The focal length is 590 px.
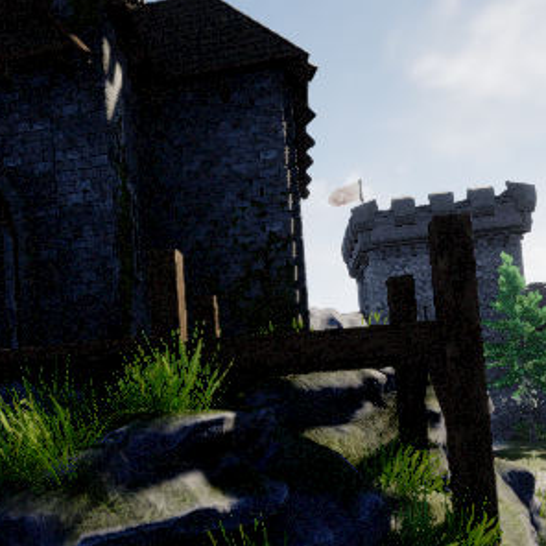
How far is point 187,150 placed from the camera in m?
12.9

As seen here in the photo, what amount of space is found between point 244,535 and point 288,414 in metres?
4.39

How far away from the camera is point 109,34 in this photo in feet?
34.3

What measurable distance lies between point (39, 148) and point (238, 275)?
4.57m

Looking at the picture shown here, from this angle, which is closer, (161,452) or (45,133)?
(161,452)

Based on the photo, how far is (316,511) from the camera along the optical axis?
5.31 m

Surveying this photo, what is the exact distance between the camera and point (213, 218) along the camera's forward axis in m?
12.5

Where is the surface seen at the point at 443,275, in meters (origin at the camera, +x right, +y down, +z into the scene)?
(1.63, 0.08, 6.38)

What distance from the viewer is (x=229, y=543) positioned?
13.9 feet

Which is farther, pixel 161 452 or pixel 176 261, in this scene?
pixel 176 261

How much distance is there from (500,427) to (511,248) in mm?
12282

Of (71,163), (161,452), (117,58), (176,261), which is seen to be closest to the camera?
(161,452)

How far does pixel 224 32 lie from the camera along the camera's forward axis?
13.7 m

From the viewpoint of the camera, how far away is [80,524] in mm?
3762

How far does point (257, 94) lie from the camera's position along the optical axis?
13.0 meters

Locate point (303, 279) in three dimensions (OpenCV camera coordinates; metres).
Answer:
(0.52, 0.20, 12.79)

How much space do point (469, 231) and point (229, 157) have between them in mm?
7228

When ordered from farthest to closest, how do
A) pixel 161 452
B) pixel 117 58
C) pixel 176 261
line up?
1. pixel 117 58
2. pixel 176 261
3. pixel 161 452

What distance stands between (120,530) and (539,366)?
116ft

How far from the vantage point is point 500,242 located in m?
45.1

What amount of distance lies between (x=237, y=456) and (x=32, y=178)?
6593mm

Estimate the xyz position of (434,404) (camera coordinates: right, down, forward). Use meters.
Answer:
(2.56, 2.22, 10.13)

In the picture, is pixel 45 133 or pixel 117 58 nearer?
pixel 45 133
